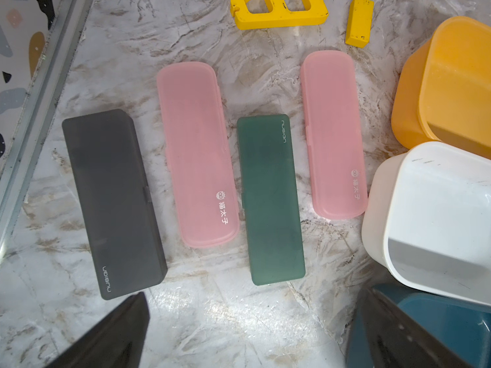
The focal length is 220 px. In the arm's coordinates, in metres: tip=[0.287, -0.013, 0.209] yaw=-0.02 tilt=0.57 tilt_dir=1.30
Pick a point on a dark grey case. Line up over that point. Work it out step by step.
Dark grey case: at (101, 139)
Where the gripper would land: (231, 234)
Gap right in the picture ≈ -0.148 m
Gap up in the picture ≈ 0.104 m
Picture right, in the arm's axes = (cos(yaw), sin(yaw)) = (cos(-0.02), sin(-0.02)) = (1.000, -0.020)
Picture up, in the arm's axes = (-sin(yaw), cos(yaw)) = (0.020, 1.000)
Move = gap right * picture right + gap up * picture up = -0.148 * (1.000, -0.020) + 0.104 * (0.020, 1.000) = (-0.146, 0.107) m
Target = tip + move = (0.287, -0.013) + (-0.146, 0.107) = (0.141, 0.094) m
Length of the move = sqrt((-0.146)^2 + 0.107^2) = 0.181 m
Lined up before moving (within 0.02 m)? 0.181 >= 0.02, so no
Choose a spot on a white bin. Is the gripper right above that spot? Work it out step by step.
White bin: at (463, 224)
Where the gripper would land: (231, 234)
Gap right in the picture ≈ 0.351 m
Gap up in the picture ≈ 0.004 m
Picture right, in the arm's axes = (cos(yaw), sin(yaw)) = (cos(-0.02), sin(-0.02)) = (1.000, -0.020)
Picture up, in the arm's axes = (-sin(yaw), cos(yaw)) = (0.020, 1.000)
Move = gap right * picture right + gap up * picture up = 0.351 * (1.000, -0.020) + 0.004 * (0.020, 1.000) = (0.351, -0.003) m
Target = tip + move = (0.287, -0.013) + (0.351, -0.003) = (0.638, -0.016) m
Length of the move = sqrt(0.351^2 + (-0.003)^2) = 0.351 m
Lined up (within 0.02 m)? 0.351 >= 0.02, so no
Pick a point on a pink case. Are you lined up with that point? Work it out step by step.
Pink case: at (197, 149)
Where the gripper would land: (231, 234)
Gap right in the picture ≈ -0.042 m
Gap up in the picture ≈ 0.099 m
Picture right, in the arm's axes = (cos(yaw), sin(yaw)) = (cos(-0.02), sin(-0.02)) = (1.000, -0.020)
Picture up, in the arm's axes = (-sin(yaw), cos(yaw)) = (0.020, 1.000)
Move = gap right * picture right + gap up * picture up = -0.042 * (1.000, -0.020) + 0.099 * (0.020, 1.000) = (-0.040, 0.100) m
Target = tip + move = (0.287, -0.013) + (-0.040, 0.100) = (0.247, 0.087) m
Length of the move = sqrt((-0.040)^2 + 0.100^2) = 0.108 m
Lined up (within 0.02 m)? 0.108 >= 0.02, so no
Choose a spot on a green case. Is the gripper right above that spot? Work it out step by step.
Green case: at (266, 152)
Where the gripper would land: (231, 234)
Gap right in the picture ≈ 0.042 m
Gap up in the picture ≈ 0.096 m
Picture right, in the arm's axes = (cos(yaw), sin(yaw)) = (cos(-0.02), sin(-0.02)) = (1.000, -0.020)
Picture up, in the arm's axes = (-sin(yaw), cos(yaw)) = (0.020, 1.000)
Move = gap right * picture right + gap up * picture up = 0.042 * (1.000, -0.020) + 0.096 * (0.020, 1.000) = (0.044, 0.095) m
Target = tip + move = (0.287, -0.013) + (0.044, 0.095) = (0.331, 0.082) m
Length of the move = sqrt(0.044^2 + 0.095^2) = 0.105 m
Lined up (within 0.02 m)? 0.105 >= 0.02, so no
